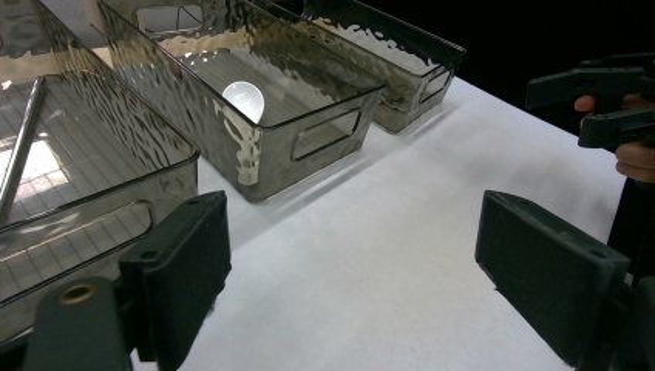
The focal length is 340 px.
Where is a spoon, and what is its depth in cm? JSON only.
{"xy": [241, 93], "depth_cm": 34.9}
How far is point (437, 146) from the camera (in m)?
0.40
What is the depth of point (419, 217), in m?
0.31
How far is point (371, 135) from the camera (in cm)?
38.7
